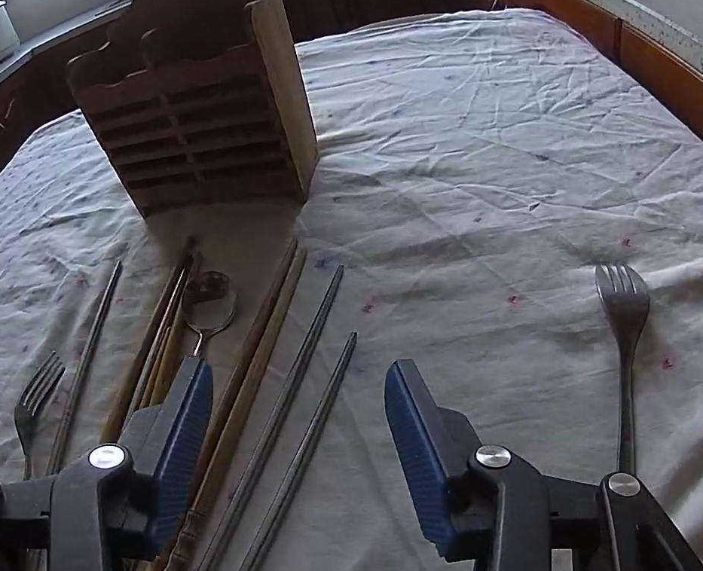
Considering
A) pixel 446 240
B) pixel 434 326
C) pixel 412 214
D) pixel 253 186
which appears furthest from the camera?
pixel 253 186

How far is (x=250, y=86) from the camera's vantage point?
25.4 cm

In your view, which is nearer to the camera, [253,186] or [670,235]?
[670,235]

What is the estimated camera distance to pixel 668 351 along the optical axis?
185mm

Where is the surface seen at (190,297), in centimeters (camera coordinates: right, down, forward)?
(-9.0, 0.7, 24.9)

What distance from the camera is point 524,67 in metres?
0.399

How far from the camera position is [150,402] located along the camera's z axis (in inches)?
8.46

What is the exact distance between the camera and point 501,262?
246mm

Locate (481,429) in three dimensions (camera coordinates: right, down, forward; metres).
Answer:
(0.056, 0.061, 0.186)

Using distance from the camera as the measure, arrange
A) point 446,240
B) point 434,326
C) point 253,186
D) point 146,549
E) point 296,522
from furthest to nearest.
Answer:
point 253,186 > point 446,240 > point 434,326 > point 296,522 > point 146,549

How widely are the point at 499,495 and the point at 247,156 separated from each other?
27.0cm

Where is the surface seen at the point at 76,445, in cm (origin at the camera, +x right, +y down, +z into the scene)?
(-14.4, 9.0, 20.7)

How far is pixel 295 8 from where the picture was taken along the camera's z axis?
47.63 inches

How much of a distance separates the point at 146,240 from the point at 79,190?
0.158 meters

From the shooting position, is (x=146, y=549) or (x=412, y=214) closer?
(x=146, y=549)

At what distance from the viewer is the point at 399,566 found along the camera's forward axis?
0.153 m

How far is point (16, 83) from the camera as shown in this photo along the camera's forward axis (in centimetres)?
113.7

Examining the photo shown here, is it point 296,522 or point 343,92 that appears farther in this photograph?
point 343,92

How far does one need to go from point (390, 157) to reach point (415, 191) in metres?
0.047

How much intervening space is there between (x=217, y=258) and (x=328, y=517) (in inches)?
7.09

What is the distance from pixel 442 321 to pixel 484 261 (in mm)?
46

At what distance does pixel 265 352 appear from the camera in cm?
23.3

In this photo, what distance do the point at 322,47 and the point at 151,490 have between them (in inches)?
21.82
